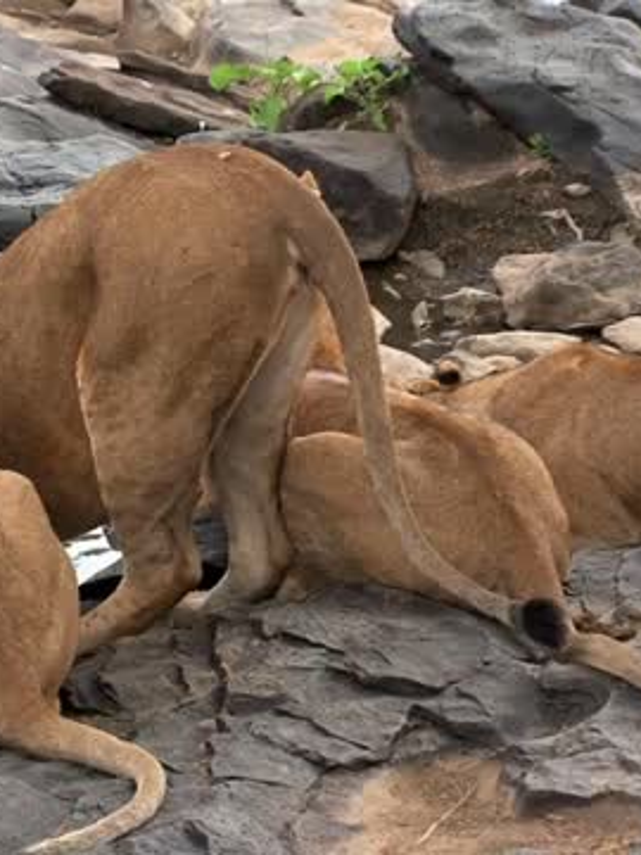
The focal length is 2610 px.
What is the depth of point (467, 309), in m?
14.41
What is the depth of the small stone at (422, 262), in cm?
1532.0
